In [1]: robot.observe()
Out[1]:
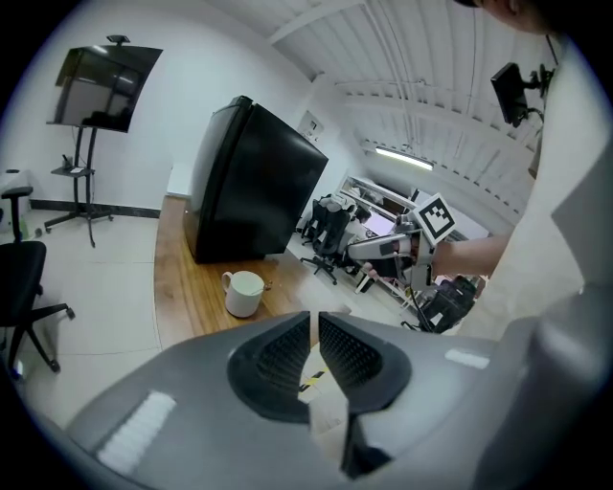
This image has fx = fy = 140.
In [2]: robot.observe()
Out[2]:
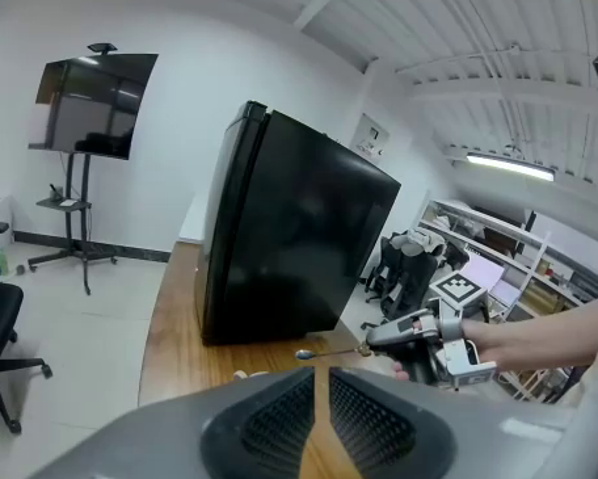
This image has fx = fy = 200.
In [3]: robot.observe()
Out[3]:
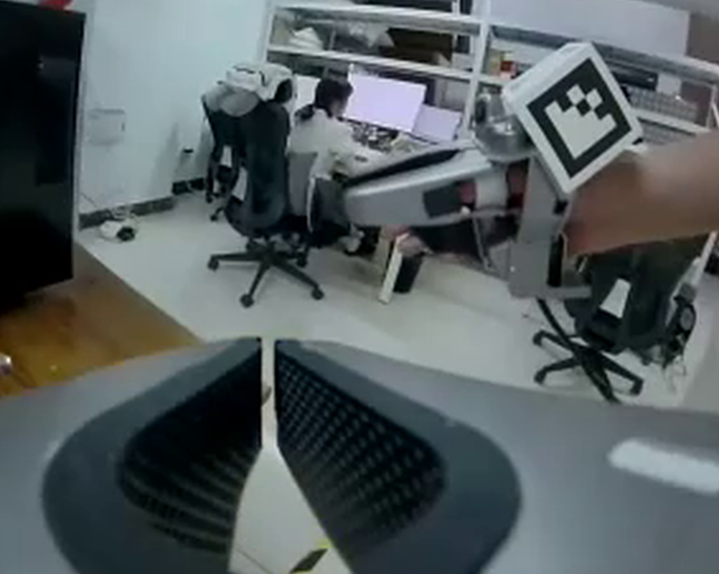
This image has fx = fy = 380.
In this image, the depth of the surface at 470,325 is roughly 241.7 cm.
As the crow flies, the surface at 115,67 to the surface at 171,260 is 125.8 cm.
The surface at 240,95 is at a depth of 149.0 cm.
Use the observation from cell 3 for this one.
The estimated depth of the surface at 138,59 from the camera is 182.7 cm.
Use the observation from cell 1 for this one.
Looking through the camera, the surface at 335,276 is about 244.5 cm away.
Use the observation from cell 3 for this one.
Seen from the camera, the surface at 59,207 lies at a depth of 48.3 cm.
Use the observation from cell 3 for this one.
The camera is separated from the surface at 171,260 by 210.3 cm.
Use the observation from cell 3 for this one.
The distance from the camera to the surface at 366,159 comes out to 218.1 cm.
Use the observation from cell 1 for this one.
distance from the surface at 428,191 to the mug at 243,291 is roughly 404.3 cm
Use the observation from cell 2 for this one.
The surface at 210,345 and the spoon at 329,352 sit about 32.3 cm from each other.
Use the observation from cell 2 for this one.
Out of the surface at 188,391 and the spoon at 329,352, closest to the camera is the surface at 188,391.
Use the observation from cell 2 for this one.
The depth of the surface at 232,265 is 35.8 cm.
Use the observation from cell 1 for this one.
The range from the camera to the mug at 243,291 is 29.7 cm.
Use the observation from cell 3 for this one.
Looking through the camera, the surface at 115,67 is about 170.3 cm away.
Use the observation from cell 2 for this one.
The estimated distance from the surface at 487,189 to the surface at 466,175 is 49.1 cm.
